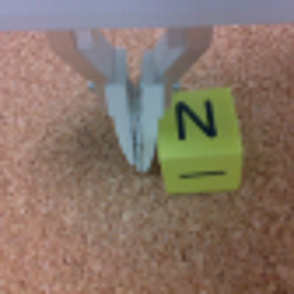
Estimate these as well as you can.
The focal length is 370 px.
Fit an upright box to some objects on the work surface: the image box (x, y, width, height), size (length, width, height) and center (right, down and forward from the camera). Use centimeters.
1. yellow cube: [158, 88, 84, 104], [3.6, 3.4, 3.5], [2.4, -0.1, 17.1] cm

